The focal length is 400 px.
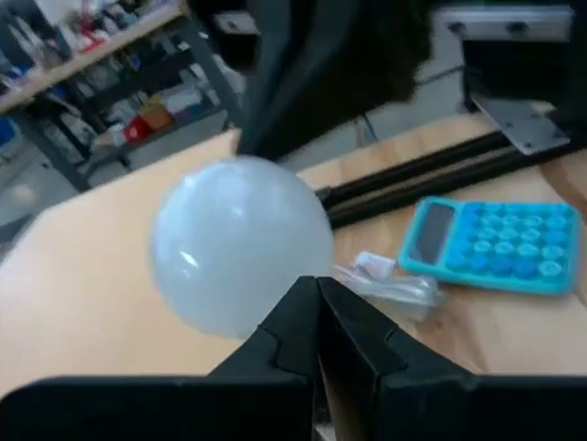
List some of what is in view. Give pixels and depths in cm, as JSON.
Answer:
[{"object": "bulb", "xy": [240, 256], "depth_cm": 11.4}]

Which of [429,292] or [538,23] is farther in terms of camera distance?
[429,292]

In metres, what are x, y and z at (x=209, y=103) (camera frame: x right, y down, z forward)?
(-0.503, -0.698, 2.355)

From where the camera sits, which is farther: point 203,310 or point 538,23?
point 538,23

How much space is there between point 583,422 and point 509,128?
1.812ft

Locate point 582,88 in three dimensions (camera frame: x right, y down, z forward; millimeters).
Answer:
(104, -47, 145)

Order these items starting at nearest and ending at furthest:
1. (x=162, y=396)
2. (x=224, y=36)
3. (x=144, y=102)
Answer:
(x=162, y=396)
(x=224, y=36)
(x=144, y=102)

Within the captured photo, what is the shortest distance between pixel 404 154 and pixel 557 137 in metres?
0.192

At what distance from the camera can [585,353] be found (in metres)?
0.308

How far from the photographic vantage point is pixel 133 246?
0.721 m

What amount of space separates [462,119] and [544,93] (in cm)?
48.7

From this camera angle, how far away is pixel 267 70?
15.9 centimetres

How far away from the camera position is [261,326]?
0.242 ft

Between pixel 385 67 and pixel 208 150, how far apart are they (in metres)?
0.794

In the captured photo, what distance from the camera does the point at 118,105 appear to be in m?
2.840

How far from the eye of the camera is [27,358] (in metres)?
0.593

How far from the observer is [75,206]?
1.012 meters

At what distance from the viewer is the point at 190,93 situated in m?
2.366
